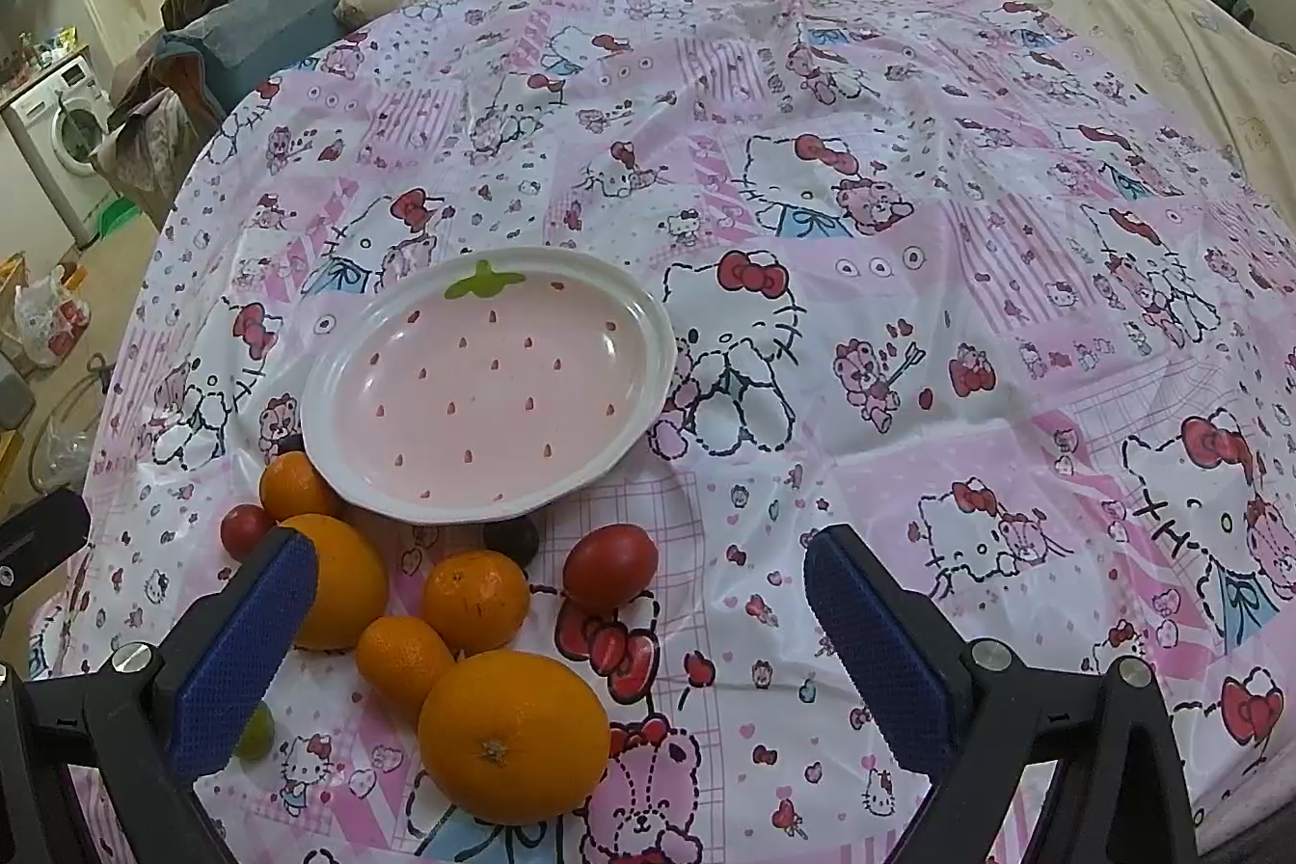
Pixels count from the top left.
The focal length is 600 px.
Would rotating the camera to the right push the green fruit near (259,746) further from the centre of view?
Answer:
yes
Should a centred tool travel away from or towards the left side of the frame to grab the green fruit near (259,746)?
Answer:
towards
